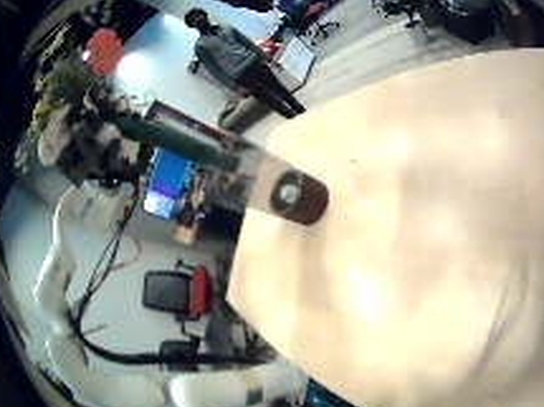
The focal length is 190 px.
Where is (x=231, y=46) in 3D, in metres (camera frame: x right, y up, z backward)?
(-0.472, 1.435, -1.484)

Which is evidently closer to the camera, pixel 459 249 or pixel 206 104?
pixel 459 249

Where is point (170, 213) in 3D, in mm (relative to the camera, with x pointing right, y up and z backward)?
(-1082, -103, -1976)

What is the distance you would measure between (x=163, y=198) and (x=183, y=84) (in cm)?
311.7

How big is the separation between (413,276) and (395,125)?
12.28 inches

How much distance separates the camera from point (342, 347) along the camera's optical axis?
28.4 centimetres

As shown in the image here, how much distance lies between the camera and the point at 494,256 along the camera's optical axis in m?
0.130

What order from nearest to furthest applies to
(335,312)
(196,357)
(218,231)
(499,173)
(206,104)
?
(499,173), (335,312), (196,357), (218,231), (206,104)

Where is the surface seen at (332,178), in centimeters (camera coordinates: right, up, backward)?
(14.5, 6.3, -44.3)

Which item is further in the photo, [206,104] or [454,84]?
[206,104]

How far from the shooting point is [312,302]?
0.379 metres

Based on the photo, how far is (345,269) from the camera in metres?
0.337

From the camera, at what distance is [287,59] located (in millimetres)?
2298

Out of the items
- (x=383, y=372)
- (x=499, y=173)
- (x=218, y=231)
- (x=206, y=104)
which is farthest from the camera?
(x=206, y=104)

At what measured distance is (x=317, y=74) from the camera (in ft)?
7.538

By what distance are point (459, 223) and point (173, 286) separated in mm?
2444

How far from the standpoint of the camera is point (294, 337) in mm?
388

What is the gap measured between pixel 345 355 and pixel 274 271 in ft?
0.951

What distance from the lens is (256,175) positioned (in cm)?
33.7

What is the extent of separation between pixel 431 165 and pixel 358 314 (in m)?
0.301

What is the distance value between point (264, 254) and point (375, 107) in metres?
0.523

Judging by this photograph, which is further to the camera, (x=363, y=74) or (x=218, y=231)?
(x=218, y=231)

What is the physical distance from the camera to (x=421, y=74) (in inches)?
11.69
